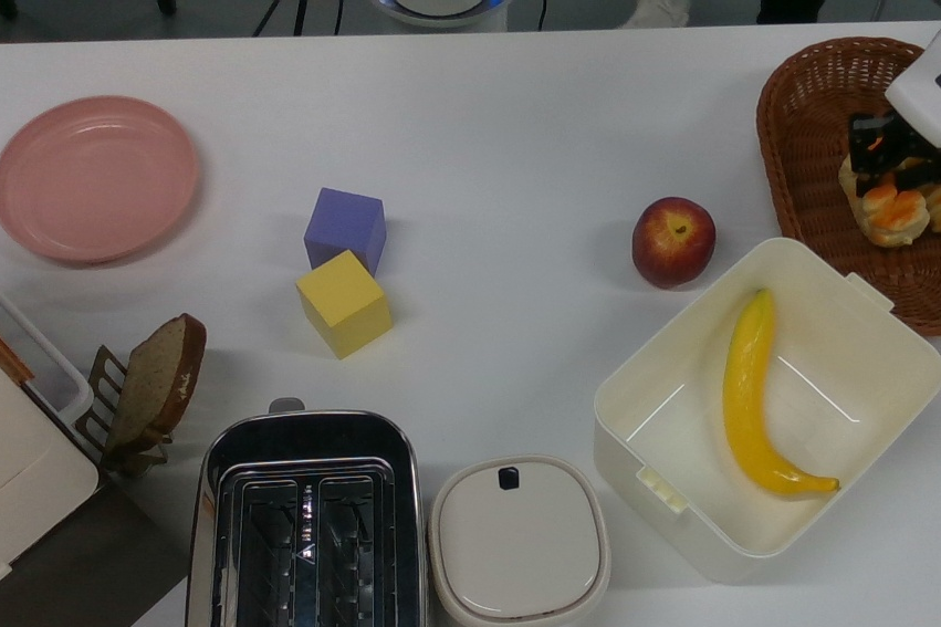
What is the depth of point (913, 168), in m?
0.93
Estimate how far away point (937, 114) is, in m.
0.76
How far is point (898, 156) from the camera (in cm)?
89.0
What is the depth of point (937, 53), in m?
0.76
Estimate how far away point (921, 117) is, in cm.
76.1
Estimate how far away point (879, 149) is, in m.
0.92
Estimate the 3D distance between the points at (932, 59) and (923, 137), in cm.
9.0
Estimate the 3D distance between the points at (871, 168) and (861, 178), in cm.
2.1
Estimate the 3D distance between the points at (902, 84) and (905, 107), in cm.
1.8
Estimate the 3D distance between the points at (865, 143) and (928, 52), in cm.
13.1
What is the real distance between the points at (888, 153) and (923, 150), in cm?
3.2
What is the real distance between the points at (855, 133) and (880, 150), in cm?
6.2
